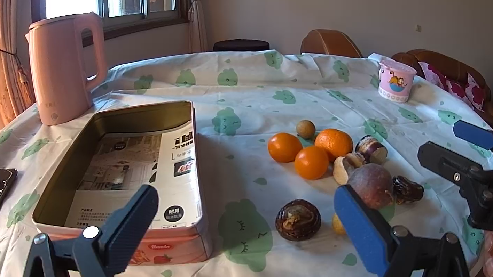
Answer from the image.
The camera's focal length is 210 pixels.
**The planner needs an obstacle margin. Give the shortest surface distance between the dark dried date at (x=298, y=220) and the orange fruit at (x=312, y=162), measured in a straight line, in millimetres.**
45 millimeters.

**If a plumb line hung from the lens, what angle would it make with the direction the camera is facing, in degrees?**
56°.

